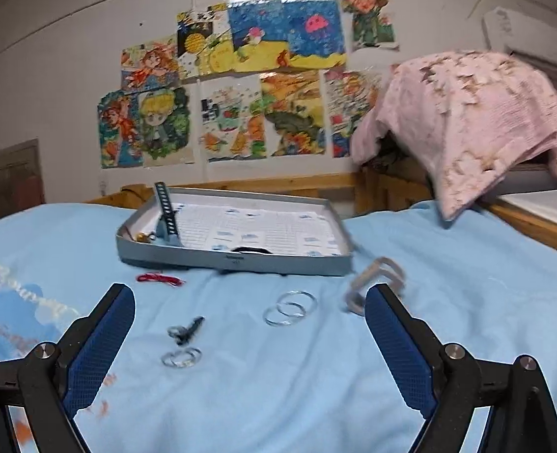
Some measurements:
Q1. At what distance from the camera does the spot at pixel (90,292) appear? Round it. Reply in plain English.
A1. The spot at pixel (90,292) is at a depth of 34 centimeters.

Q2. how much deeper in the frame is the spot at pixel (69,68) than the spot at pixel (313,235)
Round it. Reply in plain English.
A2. Taking the spot at pixel (313,235) as the reference, the spot at pixel (69,68) is farther away by 62 centimeters.

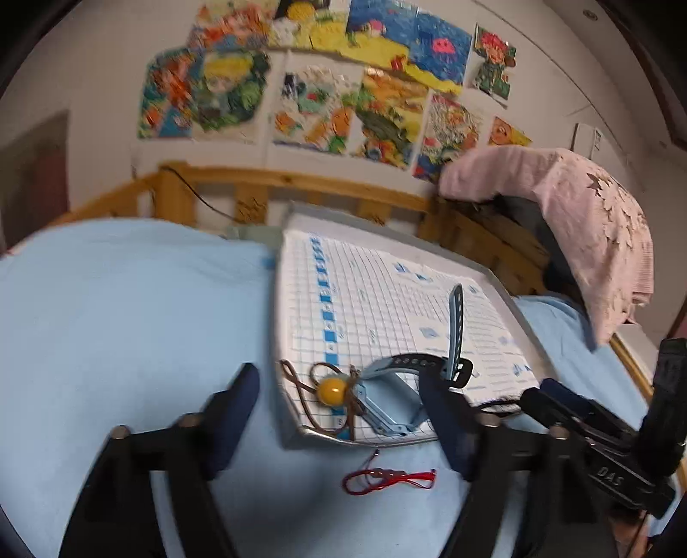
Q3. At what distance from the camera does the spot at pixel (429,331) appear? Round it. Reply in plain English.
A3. The spot at pixel (429,331) is at a depth of 26 centimeters.

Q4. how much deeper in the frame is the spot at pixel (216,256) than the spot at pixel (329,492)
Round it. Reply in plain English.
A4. Taking the spot at pixel (329,492) as the reference, the spot at pixel (216,256) is farther away by 7 centimeters.

